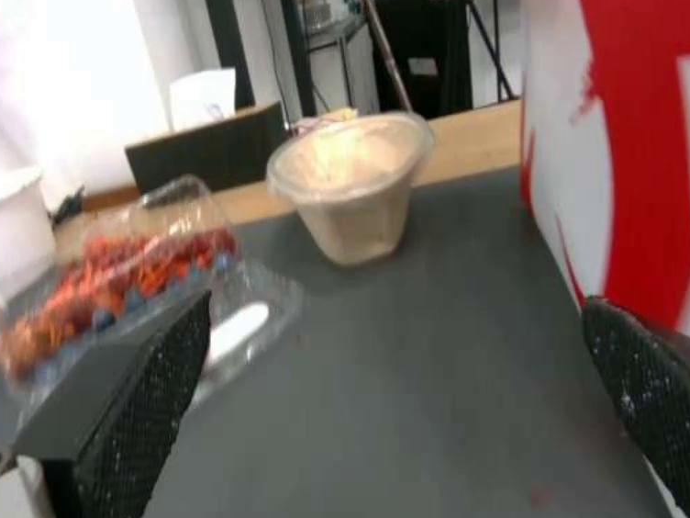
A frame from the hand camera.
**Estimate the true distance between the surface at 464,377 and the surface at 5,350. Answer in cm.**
40.0 cm

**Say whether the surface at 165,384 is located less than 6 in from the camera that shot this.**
Yes

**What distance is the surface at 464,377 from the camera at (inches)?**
10.9 in

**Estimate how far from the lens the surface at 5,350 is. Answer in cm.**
40.1 cm

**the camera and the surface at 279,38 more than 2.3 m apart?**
No

